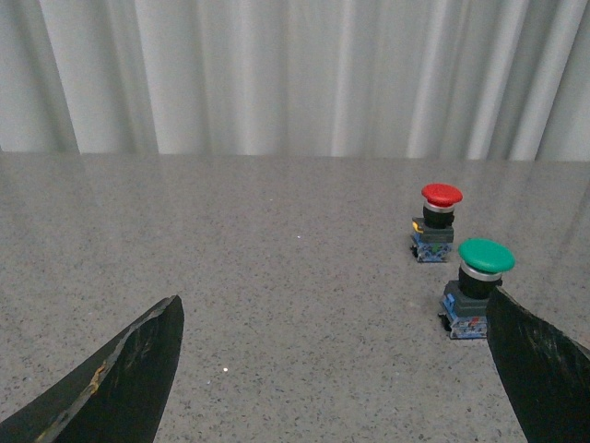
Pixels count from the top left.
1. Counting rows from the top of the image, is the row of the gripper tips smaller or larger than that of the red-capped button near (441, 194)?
Larger
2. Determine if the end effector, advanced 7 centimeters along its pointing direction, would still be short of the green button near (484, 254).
Yes
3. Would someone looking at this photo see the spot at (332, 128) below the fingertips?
No
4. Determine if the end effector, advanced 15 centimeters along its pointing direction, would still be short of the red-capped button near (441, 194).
Yes
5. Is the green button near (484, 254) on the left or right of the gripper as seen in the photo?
Right
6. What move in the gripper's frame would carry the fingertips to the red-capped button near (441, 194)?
Right 131 millimeters, down 82 millimeters, forward 242 millimeters
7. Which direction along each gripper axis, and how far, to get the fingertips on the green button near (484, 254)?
Right 126 millimeters, down 82 millimeters, forward 139 millimeters
